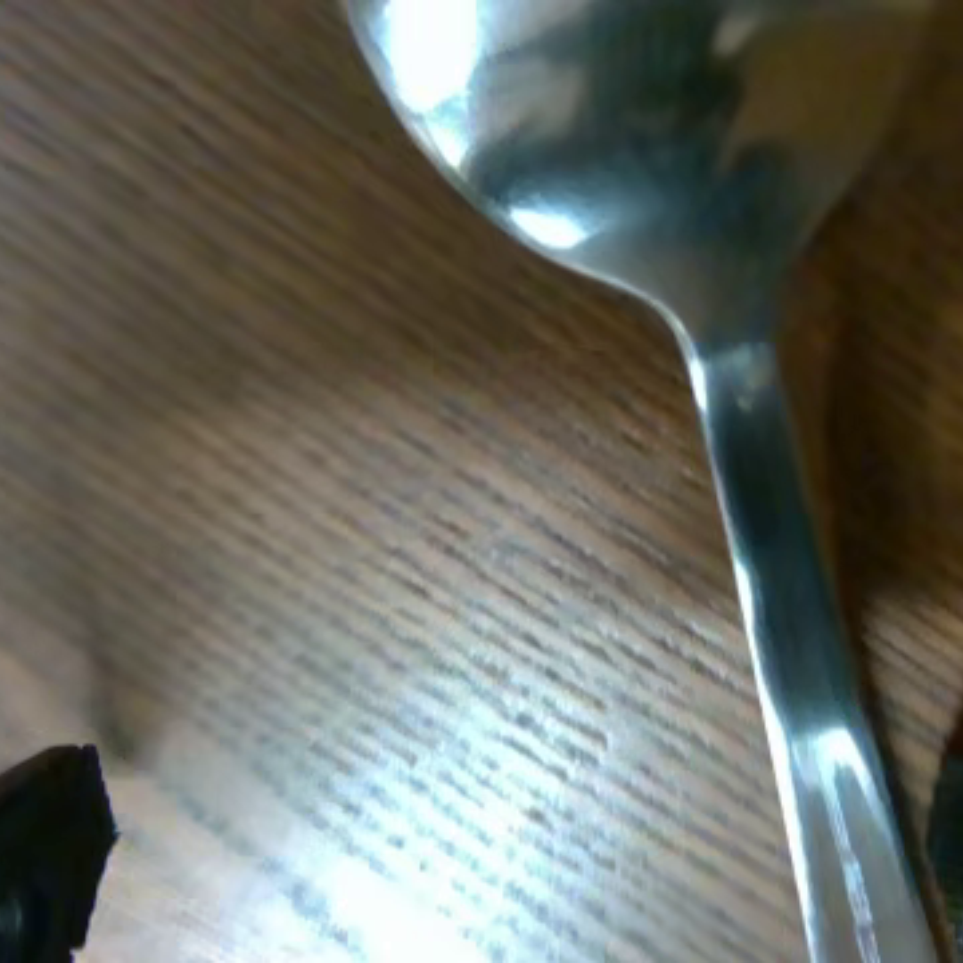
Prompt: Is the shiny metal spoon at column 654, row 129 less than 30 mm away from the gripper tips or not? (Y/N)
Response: N.

